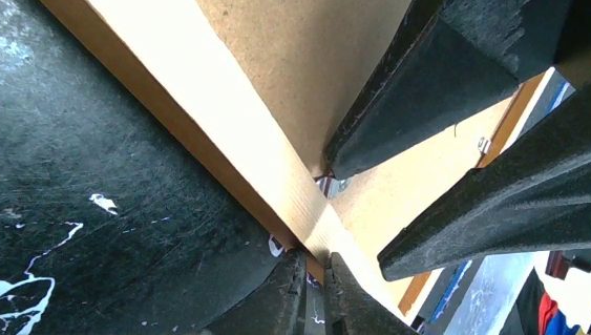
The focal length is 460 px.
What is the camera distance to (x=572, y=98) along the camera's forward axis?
0.267 ft

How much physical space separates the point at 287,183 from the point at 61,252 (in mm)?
53

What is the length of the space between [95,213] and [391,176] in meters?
0.117

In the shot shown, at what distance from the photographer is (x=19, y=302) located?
93 millimetres

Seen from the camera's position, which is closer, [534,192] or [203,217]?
[534,192]

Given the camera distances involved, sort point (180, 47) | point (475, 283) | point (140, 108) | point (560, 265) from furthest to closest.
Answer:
point (560, 265) → point (475, 283) → point (140, 108) → point (180, 47)

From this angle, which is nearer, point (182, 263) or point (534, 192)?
point (534, 192)

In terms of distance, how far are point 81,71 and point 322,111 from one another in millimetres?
68

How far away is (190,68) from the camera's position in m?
0.083

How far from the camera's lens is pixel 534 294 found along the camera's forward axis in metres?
1.045

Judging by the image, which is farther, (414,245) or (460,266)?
(460,266)

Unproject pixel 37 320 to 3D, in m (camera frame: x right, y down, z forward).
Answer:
(-0.056, 0.033, 0.098)

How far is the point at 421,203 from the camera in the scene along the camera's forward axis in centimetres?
21.8

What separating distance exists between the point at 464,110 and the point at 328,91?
0.143 ft

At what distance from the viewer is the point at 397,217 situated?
7.89 inches

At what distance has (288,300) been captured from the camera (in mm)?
98

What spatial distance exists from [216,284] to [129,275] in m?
0.033

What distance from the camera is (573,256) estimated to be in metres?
1.019

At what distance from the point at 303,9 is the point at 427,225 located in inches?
2.41

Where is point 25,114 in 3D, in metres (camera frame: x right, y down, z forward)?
(-0.048, -0.009, 0.084)

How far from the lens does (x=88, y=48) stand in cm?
8.5

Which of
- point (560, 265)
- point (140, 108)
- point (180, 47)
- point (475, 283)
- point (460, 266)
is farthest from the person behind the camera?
point (560, 265)

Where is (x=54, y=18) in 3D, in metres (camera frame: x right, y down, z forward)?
(-0.042, -0.026, 0.083)
